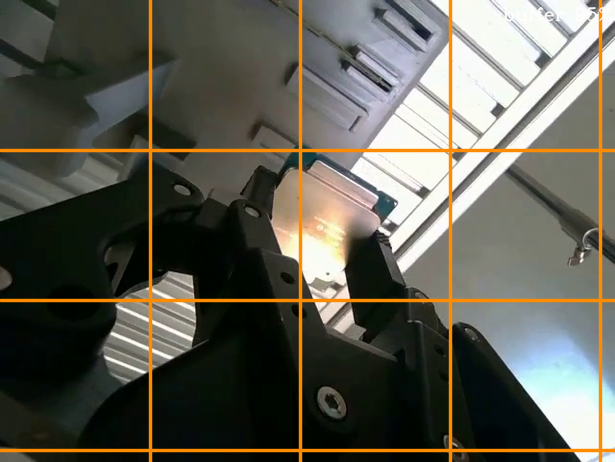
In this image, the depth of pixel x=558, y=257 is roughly 137.5 cm.
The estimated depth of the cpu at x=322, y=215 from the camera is 13.6 cm.
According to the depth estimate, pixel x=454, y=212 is 31.8 cm from the camera.
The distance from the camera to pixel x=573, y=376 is 173.6 cm.
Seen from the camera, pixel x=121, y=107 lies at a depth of 19.4 cm.
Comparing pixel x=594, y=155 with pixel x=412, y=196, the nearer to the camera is pixel x=412, y=196.
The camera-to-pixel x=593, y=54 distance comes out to 25.4 cm.
